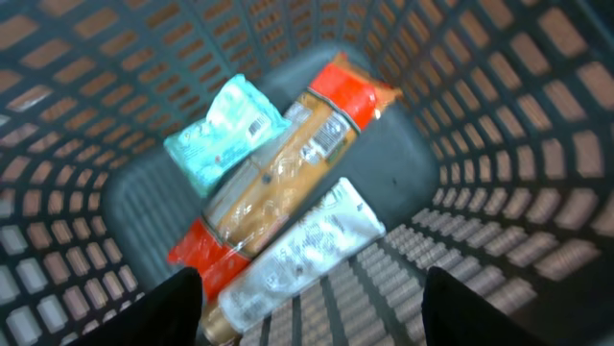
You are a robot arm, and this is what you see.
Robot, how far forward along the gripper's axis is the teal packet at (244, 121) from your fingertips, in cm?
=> 25.5 cm
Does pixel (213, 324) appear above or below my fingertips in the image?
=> below
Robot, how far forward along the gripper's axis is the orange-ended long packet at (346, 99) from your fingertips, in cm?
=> 26.3 cm
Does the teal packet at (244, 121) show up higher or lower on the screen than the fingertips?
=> higher
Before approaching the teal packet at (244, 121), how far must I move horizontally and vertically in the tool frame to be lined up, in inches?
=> left by 2.7 in; down by 1.0 in
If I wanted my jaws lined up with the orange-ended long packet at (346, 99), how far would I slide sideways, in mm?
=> right by 41 mm
